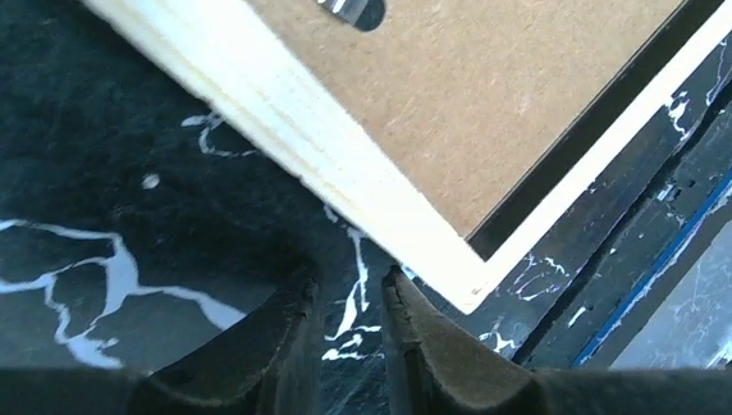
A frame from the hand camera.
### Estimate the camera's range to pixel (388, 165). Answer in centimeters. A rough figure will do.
about 11 centimeters

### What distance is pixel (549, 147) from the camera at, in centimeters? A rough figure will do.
about 16 centimeters

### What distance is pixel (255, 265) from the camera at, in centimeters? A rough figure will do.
about 14 centimeters

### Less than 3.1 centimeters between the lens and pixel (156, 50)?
no

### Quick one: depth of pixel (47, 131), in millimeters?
about 92 millimeters

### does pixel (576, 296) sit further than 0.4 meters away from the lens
no

